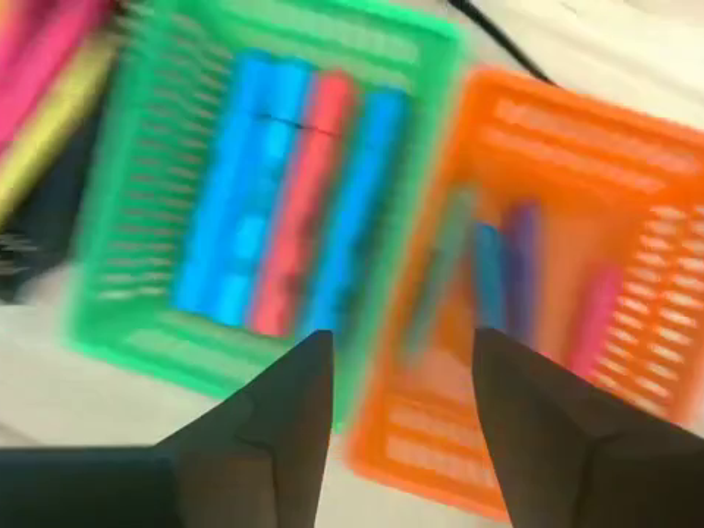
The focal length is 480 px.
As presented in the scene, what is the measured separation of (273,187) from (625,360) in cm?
16.8

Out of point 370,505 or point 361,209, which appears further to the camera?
point 370,505

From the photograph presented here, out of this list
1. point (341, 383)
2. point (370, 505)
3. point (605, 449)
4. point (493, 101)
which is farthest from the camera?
point (370, 505)

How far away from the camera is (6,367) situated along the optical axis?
0.245 m

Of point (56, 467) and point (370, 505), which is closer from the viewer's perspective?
point (56, 467)

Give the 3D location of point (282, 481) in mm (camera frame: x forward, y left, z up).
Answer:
(61, 9, -28)

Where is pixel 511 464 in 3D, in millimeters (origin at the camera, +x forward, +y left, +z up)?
(84, -29, -36)

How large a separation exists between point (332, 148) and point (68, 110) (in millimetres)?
119

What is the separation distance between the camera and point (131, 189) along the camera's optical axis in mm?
190

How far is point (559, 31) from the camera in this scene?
21.4 centimetres

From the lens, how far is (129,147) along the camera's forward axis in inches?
7.32

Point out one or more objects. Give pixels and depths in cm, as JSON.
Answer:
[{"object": "markers", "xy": [285, 176], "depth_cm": 21.2}]

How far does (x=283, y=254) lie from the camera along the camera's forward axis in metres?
0.212

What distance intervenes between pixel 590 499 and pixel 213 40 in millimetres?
222

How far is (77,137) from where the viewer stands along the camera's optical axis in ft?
0.724

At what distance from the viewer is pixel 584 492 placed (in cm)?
6.2

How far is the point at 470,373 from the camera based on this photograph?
22.5 cm

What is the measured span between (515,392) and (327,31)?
17.0cm
